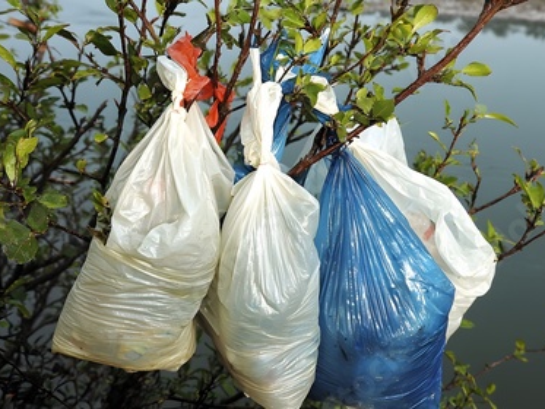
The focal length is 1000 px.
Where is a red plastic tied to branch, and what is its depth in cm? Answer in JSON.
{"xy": [199, 81], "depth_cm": 112.6}
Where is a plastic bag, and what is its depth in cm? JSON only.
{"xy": [152, 247], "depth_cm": 105.9}
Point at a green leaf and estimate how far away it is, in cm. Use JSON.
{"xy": [15, 240], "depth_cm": 109.4}
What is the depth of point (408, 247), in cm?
120.6
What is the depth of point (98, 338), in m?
1.105
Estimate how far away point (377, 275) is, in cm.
118.7
